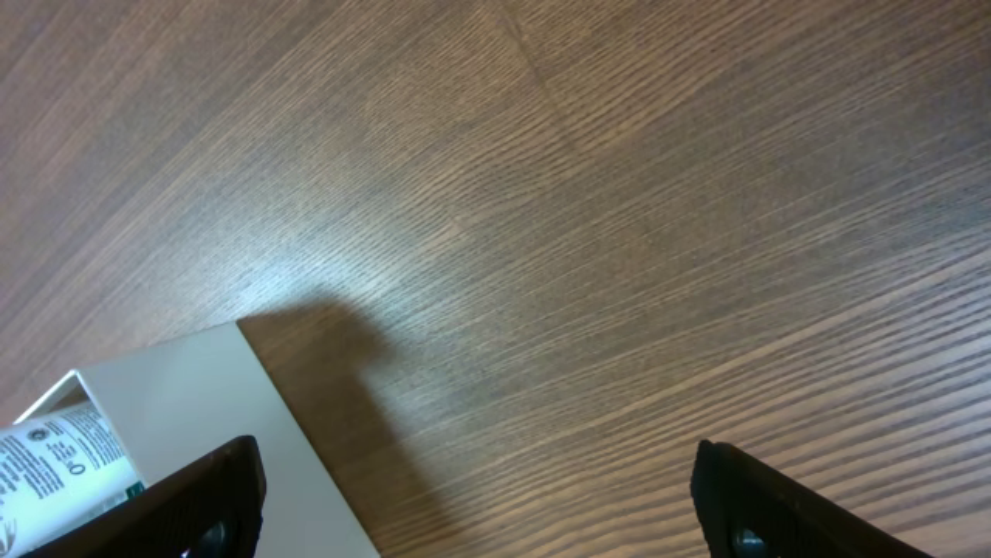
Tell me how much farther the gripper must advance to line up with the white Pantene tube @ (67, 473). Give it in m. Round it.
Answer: About 0.10 metres.
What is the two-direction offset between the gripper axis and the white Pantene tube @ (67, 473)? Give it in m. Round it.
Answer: 0.20 metres left / 0.11 metres down.
